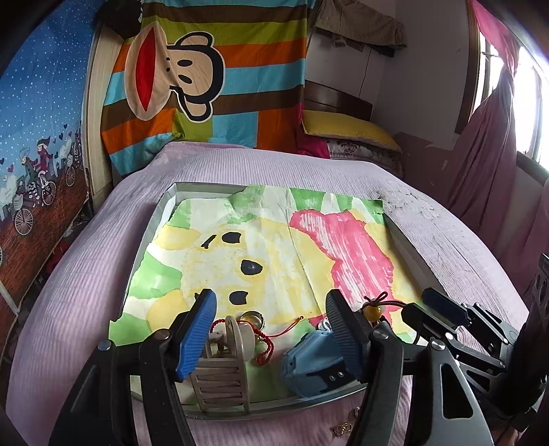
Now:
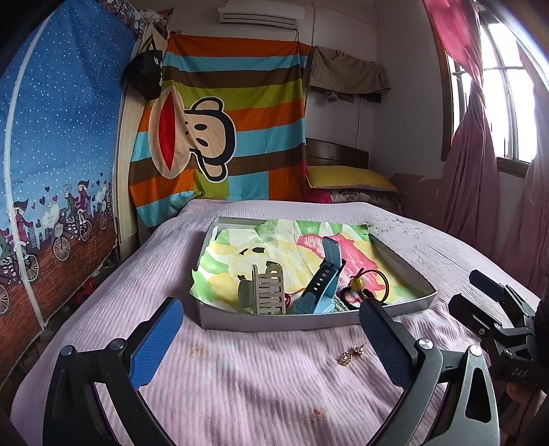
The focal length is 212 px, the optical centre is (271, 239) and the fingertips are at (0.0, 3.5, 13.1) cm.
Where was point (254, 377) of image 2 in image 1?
out of view
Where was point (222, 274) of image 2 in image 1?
[170, 296]
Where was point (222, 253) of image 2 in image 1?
[176, 248]
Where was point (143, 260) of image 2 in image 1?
[68, 269]
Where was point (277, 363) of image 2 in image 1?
out of view
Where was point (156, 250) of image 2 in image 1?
[87, 246]
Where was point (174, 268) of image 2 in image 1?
[99, 291]
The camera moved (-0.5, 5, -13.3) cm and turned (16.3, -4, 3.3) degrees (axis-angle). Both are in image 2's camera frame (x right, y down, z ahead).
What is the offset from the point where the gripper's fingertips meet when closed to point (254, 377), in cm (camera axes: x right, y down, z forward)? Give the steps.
Same point in image 1: out of view, so can't triangulate
Estimated depth: about 15.0 cm
Right of the camera: about -1.5 cm
Down from the camera: about 11.6 cm
From the fingertips = (right, down, depth) - fingertips = (-1.5, 11.6, 15.0) - (0.0, 3.5, 13.1) = (-1.5, 8.1, 1.9) cm
Is that point where the fingertips would close? no
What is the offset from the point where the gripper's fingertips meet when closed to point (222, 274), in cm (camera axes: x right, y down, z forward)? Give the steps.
Same point in image 1: (170, 296)
Lens distortion: large, but it has little effect on this depth
Without the rotation = (170, 296) rotated by (-16.3, 4, -3.3) degrees = (181, 371)
Parallax in y = 371 - 274 = 97 px
Pixels from centre = 371 - 239 = 132 px
Depth = (focal length * move down - pixels from centre * move ahead) / parallax = (212 * 5 - 132 * (-13.3)) / 97 = (1060 - (-1755.6)) / 97 = 2815.6 / 97 = 29.0 cm
Right of the camera: about -6.9 cm
Down from the camera: about 5.0 cm
From the fingertips = (right, down, depth) - fingertips = (-6.9, 5.0, 29.0) - (0.0, 3.5, 13.1) = (-6.9, 1.5, 15.9) cm
Is that point where the fingertips would close? no
